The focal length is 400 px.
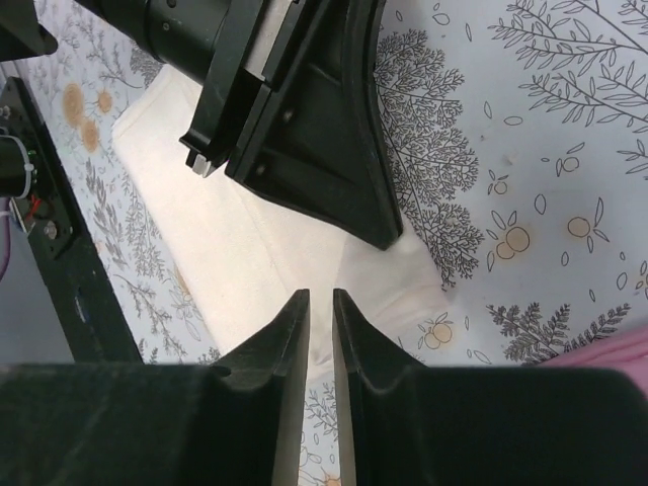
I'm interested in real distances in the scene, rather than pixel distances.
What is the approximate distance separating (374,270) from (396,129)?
0.076 meters

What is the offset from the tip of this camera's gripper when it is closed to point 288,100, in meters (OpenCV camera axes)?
(-0.013, -0.076, 0.006)

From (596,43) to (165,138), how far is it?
0.273m

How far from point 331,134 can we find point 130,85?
238mm

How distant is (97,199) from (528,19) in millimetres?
365

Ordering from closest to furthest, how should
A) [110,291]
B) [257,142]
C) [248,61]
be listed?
[248,61], [257,142], [110,291]

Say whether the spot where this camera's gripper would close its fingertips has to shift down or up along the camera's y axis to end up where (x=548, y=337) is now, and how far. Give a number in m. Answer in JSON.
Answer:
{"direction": "down", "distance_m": 0.021}

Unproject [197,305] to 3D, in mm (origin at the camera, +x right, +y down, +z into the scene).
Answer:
(-97, 44, 306)

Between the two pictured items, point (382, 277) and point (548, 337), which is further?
point (382, 277)

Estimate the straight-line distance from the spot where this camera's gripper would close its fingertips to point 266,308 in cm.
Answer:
12.7

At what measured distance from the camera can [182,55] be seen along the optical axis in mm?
154

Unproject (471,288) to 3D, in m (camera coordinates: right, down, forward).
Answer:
(0.071, 0.020, 0.193)

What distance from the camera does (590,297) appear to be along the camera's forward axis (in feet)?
0.546

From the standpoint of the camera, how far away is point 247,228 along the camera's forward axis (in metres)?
0.268

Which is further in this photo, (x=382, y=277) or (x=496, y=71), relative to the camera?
(x=382, y=277)

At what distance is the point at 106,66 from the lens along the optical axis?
1.102 ft

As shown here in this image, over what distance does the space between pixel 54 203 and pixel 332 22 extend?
0.386 meters

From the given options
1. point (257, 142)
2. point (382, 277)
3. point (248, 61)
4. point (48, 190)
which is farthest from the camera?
point (48, 190)

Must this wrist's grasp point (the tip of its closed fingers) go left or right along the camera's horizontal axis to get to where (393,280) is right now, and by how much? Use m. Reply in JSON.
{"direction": "right", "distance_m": 0.038}

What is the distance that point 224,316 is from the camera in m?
0.292

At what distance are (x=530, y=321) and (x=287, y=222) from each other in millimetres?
144

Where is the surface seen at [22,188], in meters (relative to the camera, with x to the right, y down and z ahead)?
(-0.312, -0.061, 0.406)

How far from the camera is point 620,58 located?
0.497 ft

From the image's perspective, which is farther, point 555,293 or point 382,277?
point 382,277

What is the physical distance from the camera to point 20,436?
3.1cm

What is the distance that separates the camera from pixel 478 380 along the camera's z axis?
3.4 cm

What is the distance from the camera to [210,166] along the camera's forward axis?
16.1 cm
